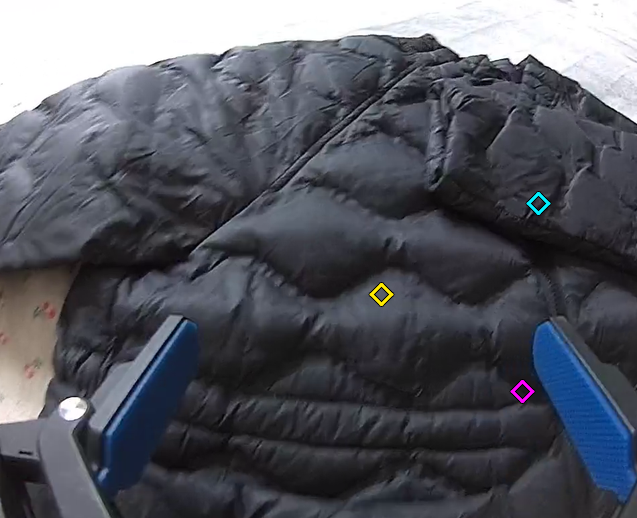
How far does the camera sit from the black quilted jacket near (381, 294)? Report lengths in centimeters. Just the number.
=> 23.0
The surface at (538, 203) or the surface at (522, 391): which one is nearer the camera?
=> surface at (522, 391)
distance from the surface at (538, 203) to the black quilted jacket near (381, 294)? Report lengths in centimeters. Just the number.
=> 13.2
